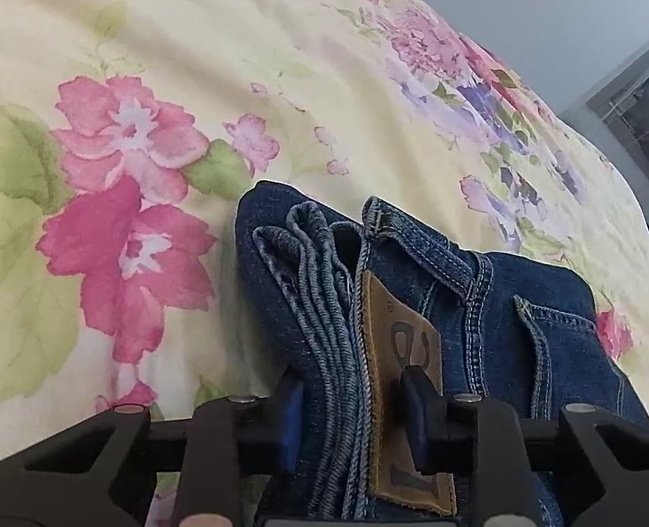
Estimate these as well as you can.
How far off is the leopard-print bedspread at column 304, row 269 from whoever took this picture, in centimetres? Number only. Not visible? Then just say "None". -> None
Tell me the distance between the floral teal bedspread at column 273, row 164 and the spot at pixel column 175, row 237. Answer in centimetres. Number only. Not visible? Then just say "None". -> None
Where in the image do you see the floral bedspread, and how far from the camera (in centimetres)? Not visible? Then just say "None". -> column 10, row 20, 17.6 centimetres
